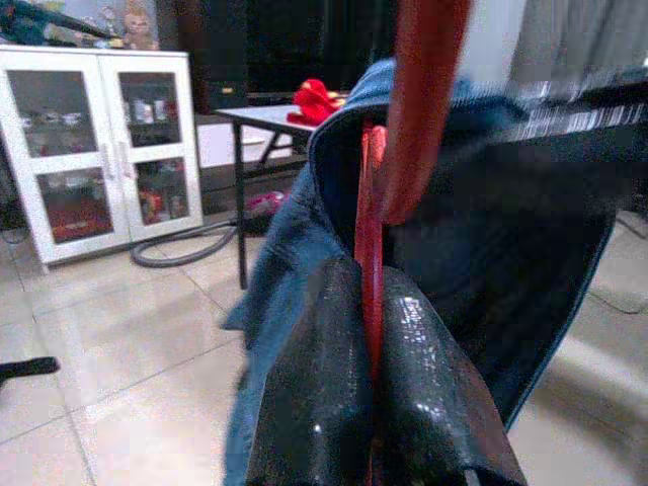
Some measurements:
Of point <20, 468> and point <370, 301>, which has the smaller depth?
Point <370, 301>.
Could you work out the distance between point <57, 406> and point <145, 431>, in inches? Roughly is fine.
Approx. 10 inches.
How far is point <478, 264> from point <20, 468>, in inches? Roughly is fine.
Approx. 46 inches.
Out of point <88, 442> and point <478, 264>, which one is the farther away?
Point <88, 442>.
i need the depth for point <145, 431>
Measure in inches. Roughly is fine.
Approx. 40 inches.
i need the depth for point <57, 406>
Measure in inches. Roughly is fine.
Approx. 41 inches.
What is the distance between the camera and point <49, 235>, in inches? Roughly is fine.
Approx. 61 inches.
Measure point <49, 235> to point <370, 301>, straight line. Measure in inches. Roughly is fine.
Approx. 71 inches.
